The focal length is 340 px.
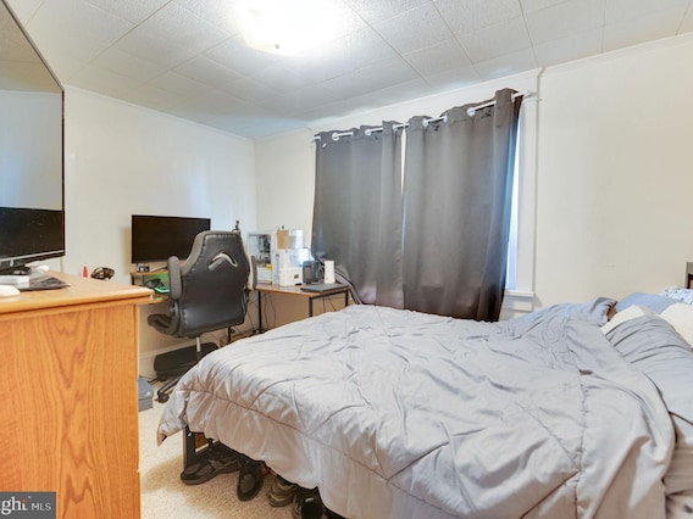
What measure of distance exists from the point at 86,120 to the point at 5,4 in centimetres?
242

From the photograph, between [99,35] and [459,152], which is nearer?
[99,35]

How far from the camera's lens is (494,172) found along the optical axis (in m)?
2.49

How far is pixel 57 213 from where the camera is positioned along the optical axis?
1326mm

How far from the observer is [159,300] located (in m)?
2.74

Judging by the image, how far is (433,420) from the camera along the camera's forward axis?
1.05 meters

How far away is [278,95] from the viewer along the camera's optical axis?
289cm

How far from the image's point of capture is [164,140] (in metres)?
3.36

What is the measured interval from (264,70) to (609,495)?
109 inches

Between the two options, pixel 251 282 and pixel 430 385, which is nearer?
pixel 430 385

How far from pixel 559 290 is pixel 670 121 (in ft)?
4.05

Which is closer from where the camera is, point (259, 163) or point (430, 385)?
point (430, 385)

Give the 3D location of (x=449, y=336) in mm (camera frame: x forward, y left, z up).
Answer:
(1865, -572, -428)

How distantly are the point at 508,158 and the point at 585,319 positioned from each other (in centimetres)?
126

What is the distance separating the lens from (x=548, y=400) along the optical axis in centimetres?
108

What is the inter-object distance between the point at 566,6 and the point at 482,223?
1343 mm

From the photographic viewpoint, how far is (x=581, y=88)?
2.27 m

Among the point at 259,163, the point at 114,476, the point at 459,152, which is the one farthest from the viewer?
the point at 259,163

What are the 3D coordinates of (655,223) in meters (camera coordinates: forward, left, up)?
(2.08, -1.96, 0.23)

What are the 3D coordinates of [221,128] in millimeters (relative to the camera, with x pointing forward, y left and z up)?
(3776, 1346, 1420)

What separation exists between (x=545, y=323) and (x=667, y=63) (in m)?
1.79

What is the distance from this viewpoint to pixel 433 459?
36.6 inches

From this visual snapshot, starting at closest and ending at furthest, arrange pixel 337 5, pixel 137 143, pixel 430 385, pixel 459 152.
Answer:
pixel 430 385 → pixel 337 5 → pixel 459 152 → pixel 137 143
